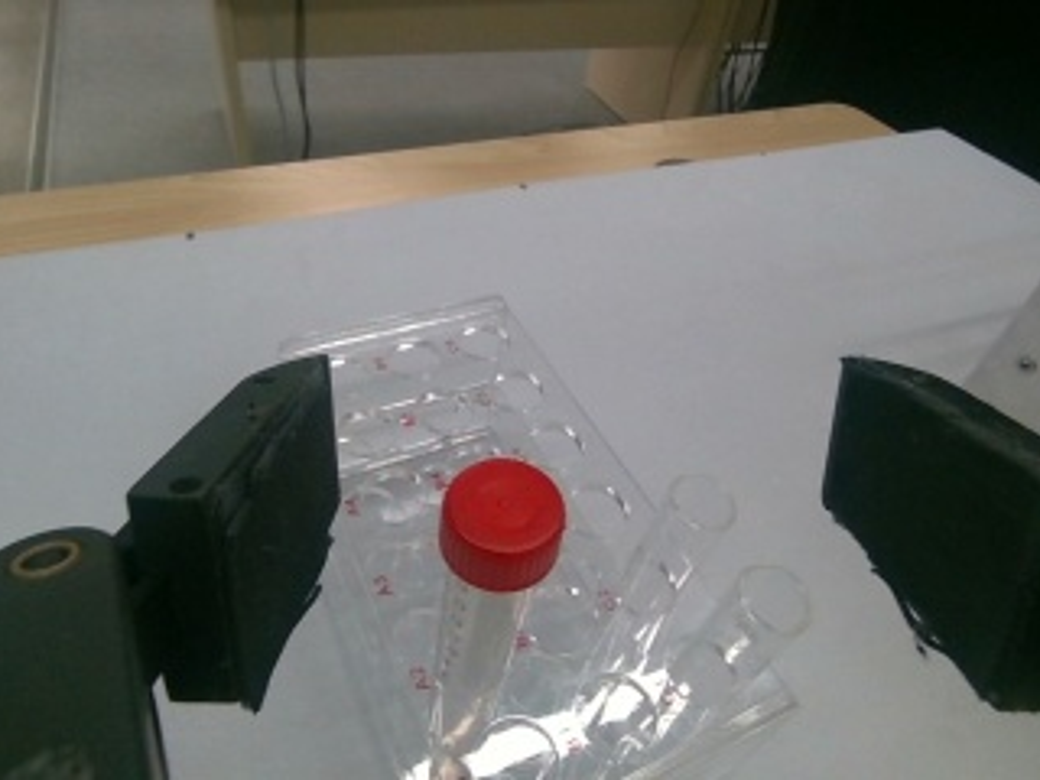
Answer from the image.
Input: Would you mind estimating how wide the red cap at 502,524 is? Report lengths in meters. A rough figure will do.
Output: Probably around 0.02 m.
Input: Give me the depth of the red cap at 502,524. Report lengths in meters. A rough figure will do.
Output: 0.11 m from the camera.
